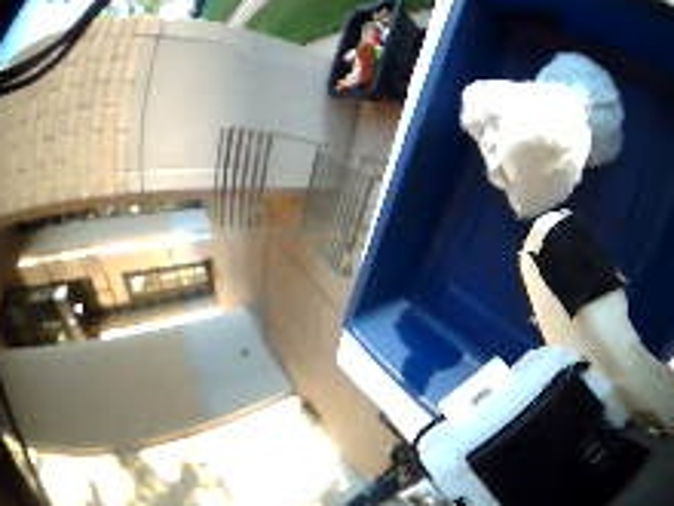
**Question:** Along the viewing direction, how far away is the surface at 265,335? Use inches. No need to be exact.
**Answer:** Approximately 146 inches.

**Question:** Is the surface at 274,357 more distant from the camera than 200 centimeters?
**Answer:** Yes

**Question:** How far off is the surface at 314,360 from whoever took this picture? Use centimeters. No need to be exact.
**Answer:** 244 centimeters or so.

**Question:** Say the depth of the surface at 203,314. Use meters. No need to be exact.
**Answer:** The camera is 4.37 meters from the surface at 203,314.

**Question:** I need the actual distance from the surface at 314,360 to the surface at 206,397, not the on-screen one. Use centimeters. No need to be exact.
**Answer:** About 187 centimeters, straight-line.

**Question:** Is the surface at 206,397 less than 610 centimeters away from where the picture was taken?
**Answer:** Yes

